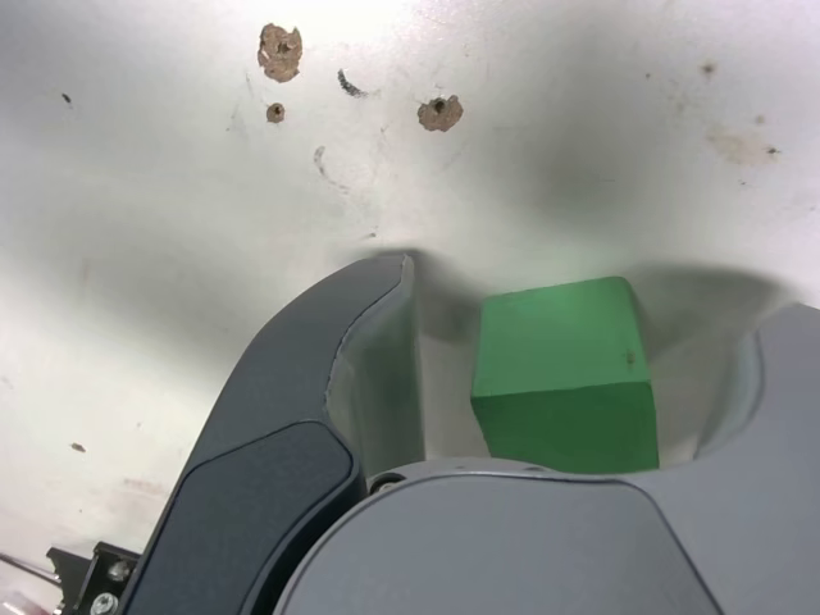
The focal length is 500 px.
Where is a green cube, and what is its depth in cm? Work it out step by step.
Location: (561, 390)
Edge pixels: (471, 399), (647, 370)
Size in the image = √((647 - 471)² + (399 - 370)²) = 178 px
True size ≈ 3.8 cm
Distance = focal length · true size / size in the image = 500 · 3.8 / 178 = 10.7 cm
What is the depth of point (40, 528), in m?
0.334
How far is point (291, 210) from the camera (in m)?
0.142
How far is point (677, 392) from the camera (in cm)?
15.7
